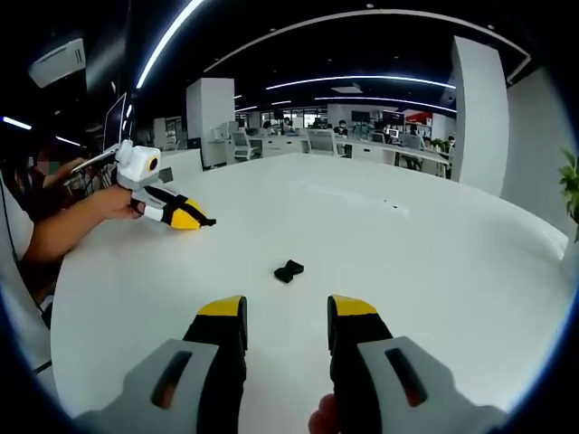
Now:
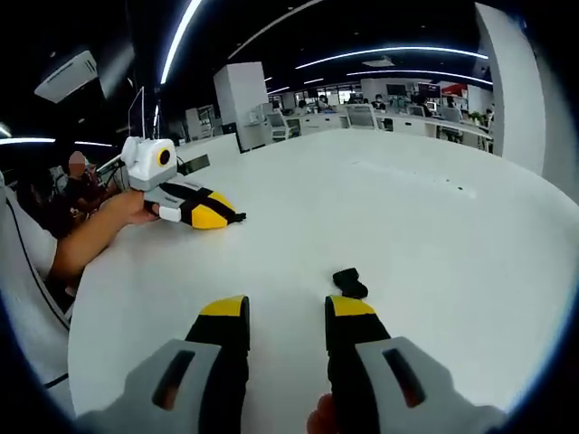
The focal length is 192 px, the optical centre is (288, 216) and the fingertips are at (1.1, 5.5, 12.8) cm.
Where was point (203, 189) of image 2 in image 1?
[180, 196]
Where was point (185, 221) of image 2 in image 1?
[165, 220]
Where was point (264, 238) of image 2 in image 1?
[230, 240]
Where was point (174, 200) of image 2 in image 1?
[157, 201]
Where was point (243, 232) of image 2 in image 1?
[213, 236]
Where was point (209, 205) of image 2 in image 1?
[186, 210]
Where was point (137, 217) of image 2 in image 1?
[118, 213]
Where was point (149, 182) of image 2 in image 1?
[139, 183]
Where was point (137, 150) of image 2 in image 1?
[132, 153]
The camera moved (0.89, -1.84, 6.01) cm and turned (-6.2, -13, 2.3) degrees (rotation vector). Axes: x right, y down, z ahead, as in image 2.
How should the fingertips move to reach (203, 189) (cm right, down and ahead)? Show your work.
In image 1: (180, 196)
Lens distortion: too large to triangulate
Depth by eye: about 26.6 cm
Right of the camera: about -12.8 cm
Down from the camera: about -4.1 cm
Offset = (right, down, depth) - fingertips = (-12.8, -4.1, 26.6) - (1.1, 5.5, 12.8) = (-13.9, -9.6, 13.8) cm
Would the fingertips close on that exact spot? no
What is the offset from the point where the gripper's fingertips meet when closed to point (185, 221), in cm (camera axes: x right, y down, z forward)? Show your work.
In image 1: (165, 220)
Lens distortion: too large to triangulate
Depth by eye: about 22.7 cm
Right of the camera: about -13.5 cm
Down from the camera: about 0.6 cm
Offset = (right, down, depth) - fingertips = (-13.5, 0.6, 22.7) - (1.1, 5.5, 12.8) = (-14.6, -4.9, 9.9) cm
Would the fingertips close on that exact spot? no
